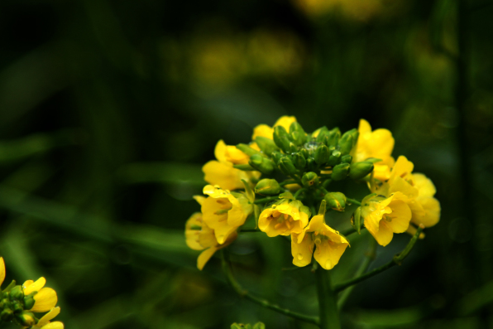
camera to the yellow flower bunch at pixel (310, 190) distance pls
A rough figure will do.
19 cm
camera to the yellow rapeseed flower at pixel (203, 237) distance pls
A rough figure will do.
19 cm
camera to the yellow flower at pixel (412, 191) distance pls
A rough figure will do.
18 cm
